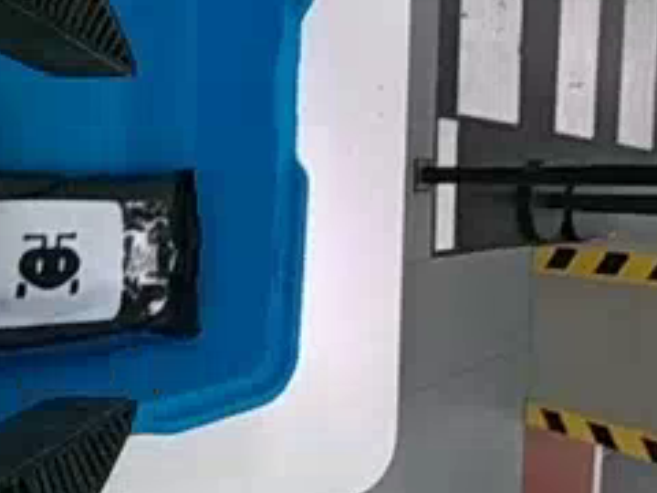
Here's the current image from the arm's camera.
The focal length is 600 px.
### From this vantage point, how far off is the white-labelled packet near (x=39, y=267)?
25.5 cm

